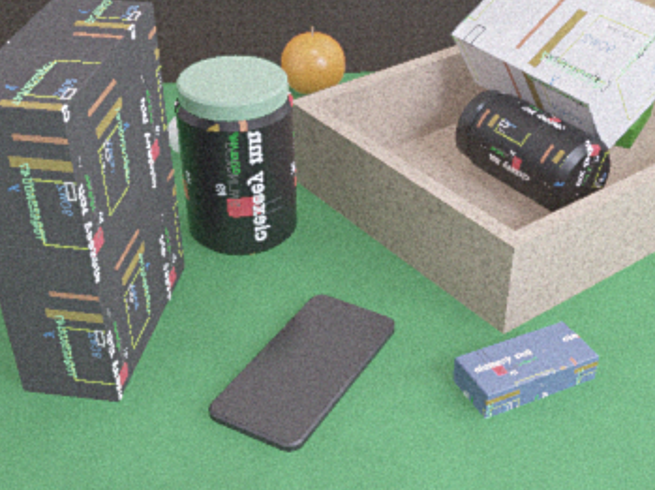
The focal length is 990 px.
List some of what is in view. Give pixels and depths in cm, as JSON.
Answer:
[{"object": "phone", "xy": [303, 372], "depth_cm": 64.9}, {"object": "box", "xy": [569, 49], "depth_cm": 79.1}, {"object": "jar", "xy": [532, 149], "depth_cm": 78.4}]

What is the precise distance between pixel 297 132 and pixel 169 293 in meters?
0.189

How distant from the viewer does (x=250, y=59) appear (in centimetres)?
75.2

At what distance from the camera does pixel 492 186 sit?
2.772ft

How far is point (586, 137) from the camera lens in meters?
0.773

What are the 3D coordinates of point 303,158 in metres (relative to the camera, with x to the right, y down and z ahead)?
(-0.020, -0.072, 0.837)

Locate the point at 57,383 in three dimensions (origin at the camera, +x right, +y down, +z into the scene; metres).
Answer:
(-0.174, 0.090, 0.639)

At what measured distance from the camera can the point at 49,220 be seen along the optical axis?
1.842 feet

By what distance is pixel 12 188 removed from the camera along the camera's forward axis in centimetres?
55.3

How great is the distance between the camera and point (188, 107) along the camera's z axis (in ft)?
2.326

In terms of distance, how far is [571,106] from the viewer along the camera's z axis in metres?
0.782

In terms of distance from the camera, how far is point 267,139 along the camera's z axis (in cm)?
71.5
